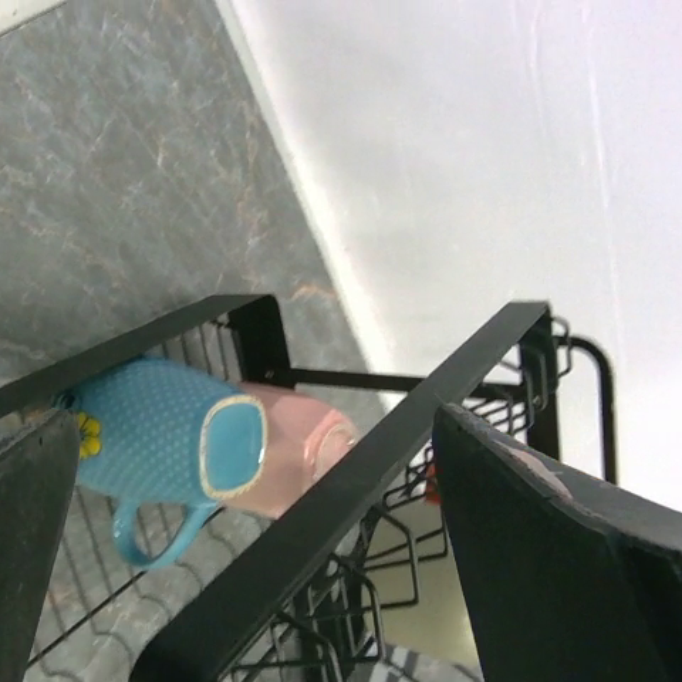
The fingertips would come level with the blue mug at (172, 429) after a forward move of 7.1 centimetres.
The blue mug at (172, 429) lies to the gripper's left.
